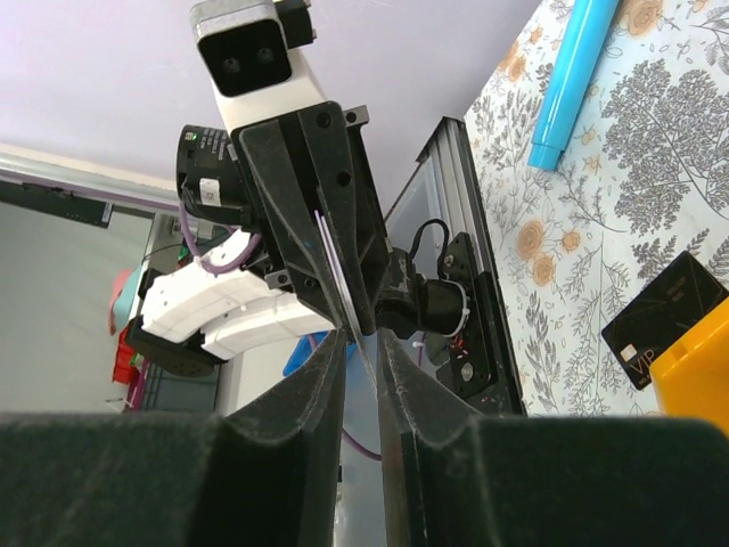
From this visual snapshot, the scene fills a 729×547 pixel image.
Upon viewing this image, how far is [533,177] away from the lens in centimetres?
45.5

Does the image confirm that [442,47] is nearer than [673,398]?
No

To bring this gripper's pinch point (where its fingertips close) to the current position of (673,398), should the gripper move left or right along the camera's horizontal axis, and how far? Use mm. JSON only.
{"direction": "right", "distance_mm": 155}

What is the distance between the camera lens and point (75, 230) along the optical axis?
8.026ft

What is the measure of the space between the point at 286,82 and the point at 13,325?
2628mm

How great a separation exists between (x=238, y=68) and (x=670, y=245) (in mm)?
295

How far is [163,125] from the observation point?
2.197ft

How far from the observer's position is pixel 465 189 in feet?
1.93

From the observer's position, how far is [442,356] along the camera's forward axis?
0.57 metres

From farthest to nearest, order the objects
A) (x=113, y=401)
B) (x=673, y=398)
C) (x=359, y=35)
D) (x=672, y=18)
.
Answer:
(x=113, y=401), (x=359, y=35), (x=672, y=18), (x=673, y=398)

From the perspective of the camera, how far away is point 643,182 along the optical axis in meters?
0.33

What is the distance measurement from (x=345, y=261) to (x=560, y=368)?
25.3 centimetres

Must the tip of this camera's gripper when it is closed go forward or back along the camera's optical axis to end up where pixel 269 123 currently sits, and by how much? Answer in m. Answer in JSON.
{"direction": "forward", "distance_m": 0.083}

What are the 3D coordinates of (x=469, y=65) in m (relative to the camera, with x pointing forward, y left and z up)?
(0.599, -0.141, 0.287)

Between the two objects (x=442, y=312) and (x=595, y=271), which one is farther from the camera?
(x=442, y=312)

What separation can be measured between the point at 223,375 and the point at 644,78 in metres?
2.27

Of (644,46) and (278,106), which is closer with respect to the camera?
(278,106)

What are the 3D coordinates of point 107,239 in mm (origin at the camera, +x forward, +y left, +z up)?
(2489, 1446, 215)

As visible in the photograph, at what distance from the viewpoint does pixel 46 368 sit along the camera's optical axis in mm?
2190

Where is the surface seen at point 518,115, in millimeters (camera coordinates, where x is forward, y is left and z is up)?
(499, -173, 182)

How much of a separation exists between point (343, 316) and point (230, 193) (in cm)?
15.6

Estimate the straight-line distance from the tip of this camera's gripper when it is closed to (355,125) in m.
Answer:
0.14

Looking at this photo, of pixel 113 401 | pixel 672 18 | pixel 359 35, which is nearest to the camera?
pixel 672 18

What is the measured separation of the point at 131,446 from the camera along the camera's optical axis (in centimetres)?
3.2

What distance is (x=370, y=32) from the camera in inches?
22.05

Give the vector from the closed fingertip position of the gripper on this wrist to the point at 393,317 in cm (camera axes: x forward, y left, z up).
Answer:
(31.6, -3.1, -2.1)

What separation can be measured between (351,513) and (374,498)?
0.337 feet
